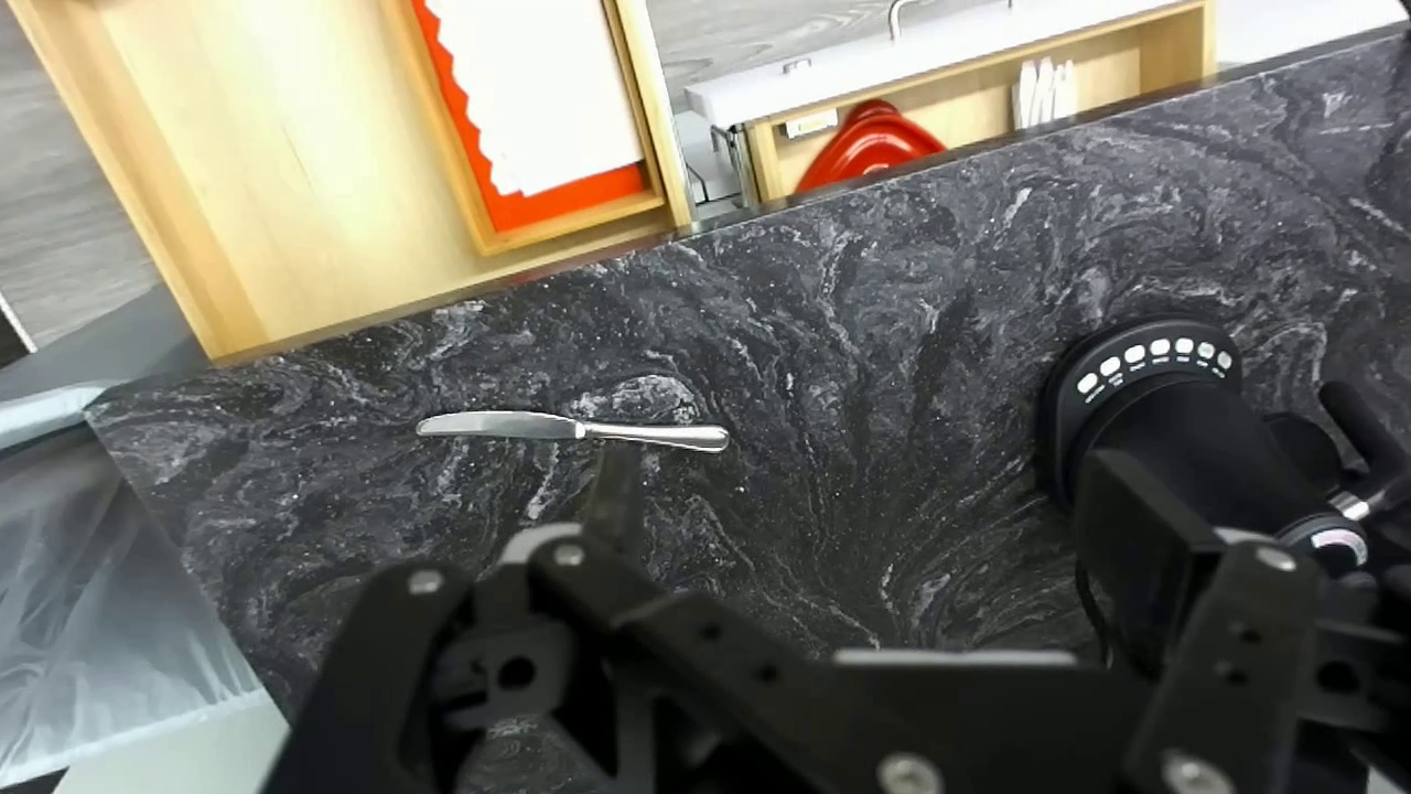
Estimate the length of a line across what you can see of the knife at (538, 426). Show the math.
Actual span ≈ 22.6 cm
Endpoints: (423, 420), (729, 438)
Apparent span = √((729 − 423)² + (438 − 420)²) = 307 px
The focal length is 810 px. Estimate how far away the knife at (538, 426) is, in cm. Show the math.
Depth = focal length × actual span ÷ apparent span = 810 × 22.6 ÷ 307 = 59.6 cm
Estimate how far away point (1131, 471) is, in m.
0.14
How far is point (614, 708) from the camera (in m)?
0.10
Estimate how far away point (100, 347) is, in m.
0.94
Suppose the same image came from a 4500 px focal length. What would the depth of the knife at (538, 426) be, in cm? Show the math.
Depth = focal length × actual span ÷ apparent span = 4500 × 22.6 ÷ 307 = 331.3 cm
